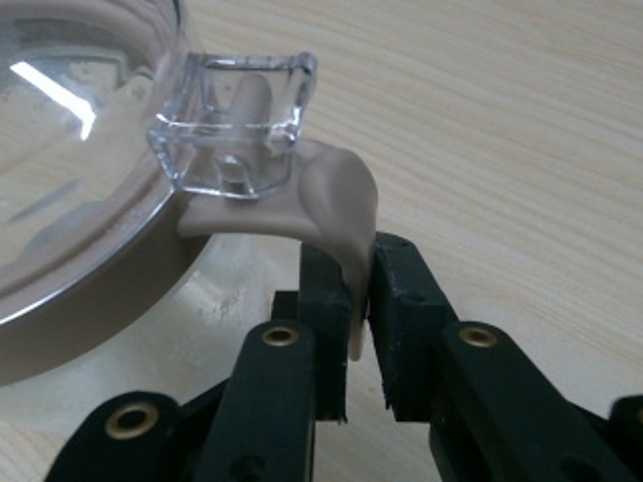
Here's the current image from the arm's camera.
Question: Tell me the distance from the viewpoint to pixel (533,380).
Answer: Roughly 6.1 centimetres.

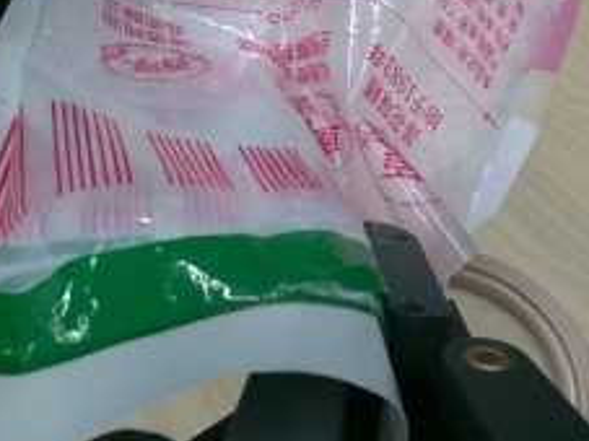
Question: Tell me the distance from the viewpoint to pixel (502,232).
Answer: Roughly 27.0 centimetres.

